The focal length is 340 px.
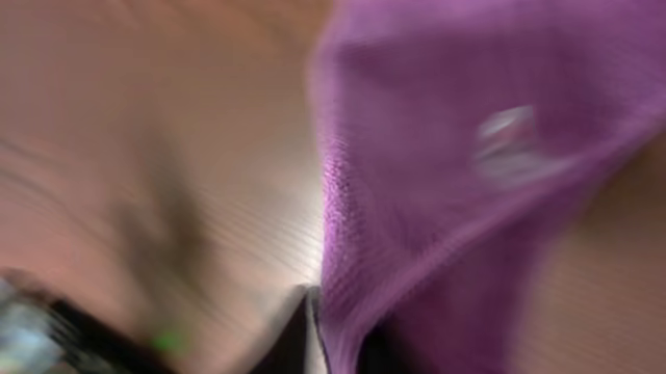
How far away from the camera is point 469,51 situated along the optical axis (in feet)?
0.629

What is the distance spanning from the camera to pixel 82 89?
367 millimetres

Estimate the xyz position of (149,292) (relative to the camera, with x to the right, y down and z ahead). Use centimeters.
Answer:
(-20.5, 12.2, 38.1)

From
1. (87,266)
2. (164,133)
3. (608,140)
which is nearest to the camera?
(608,140)

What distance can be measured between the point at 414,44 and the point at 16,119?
0.522 metres

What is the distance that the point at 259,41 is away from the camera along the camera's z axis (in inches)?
10.15

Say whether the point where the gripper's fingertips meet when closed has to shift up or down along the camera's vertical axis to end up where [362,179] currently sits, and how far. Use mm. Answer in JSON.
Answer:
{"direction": "up", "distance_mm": 39}

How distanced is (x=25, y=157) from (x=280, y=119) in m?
0.414

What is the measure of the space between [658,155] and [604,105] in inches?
1.41

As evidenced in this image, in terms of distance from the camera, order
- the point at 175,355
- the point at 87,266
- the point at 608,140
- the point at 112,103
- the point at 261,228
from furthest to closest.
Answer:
the point at 87,266, the point at 175,355, the point at 112,103, the point at 261,228, the point at 608,140

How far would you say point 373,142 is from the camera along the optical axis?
0.227 meters

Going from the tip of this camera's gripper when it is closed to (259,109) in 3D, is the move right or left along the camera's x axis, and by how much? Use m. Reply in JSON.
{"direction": "left", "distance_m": 0.056}

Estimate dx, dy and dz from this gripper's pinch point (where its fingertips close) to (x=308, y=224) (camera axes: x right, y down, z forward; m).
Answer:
(-0.017, -0.004, 0.174)

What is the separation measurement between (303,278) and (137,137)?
22.3 centimetres

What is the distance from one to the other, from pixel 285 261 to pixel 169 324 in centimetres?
19.3

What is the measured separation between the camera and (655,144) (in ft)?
0.547

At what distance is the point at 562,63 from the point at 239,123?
0.223m

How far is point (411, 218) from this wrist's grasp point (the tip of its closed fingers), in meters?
0.135

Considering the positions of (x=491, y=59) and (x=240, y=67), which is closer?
(x=491, y=59)

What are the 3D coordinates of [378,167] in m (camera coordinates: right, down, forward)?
(0.032, -0.012, 0.227)

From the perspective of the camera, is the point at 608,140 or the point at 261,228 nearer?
the point at 608,140

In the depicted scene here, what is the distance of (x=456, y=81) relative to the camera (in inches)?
7.81

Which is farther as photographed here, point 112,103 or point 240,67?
point 112,103

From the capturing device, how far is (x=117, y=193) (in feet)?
1.226

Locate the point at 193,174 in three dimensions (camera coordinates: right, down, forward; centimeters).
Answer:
(-12.8, -1.1, 31.6)

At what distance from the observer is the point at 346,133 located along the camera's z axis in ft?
0.772

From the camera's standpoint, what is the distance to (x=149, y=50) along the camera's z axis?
12.26 inches
